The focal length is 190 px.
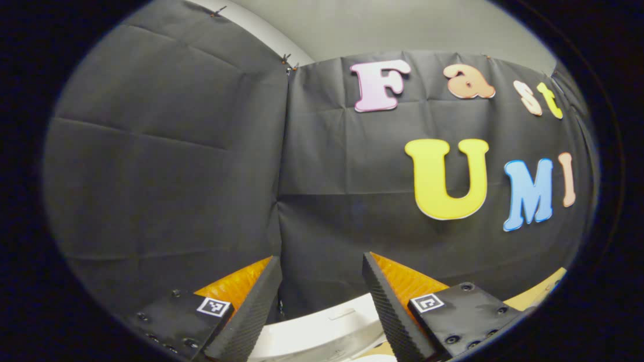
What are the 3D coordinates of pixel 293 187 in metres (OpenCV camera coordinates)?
(-0.127, 0.035, 0.808)

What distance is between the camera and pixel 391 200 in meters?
0.636

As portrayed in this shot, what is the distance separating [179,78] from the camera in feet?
1.304

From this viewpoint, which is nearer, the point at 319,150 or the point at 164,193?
the point at 164,193

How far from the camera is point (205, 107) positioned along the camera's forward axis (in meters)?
0.518

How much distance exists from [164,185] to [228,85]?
0.504 metres

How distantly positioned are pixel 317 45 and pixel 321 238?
2755 millimetres

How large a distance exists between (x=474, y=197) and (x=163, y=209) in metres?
1.014

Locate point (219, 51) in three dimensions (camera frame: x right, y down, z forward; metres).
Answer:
(-0.440, -0.629, 0.513)

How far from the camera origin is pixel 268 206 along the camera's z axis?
77.0 centimetres

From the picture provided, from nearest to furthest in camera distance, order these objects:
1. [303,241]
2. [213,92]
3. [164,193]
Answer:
1. [164,193]
2. [213,92]
3. [303,241]

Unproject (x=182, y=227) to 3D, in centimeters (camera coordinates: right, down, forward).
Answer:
(-42.7, 16.9, 44.1)

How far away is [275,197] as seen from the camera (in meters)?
0.813

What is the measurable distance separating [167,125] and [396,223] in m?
0.850

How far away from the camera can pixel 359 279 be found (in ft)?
2.040

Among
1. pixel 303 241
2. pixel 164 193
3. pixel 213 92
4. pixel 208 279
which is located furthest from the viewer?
pixel 303 241

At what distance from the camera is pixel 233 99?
24.61 inches

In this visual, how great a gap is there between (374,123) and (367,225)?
1.517 ft

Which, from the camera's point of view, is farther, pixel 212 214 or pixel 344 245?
pixel 344 245

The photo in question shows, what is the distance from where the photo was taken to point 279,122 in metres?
0.867

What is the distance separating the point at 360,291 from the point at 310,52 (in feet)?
10.159

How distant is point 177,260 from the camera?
0.395m

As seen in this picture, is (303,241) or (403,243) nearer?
(403,243)
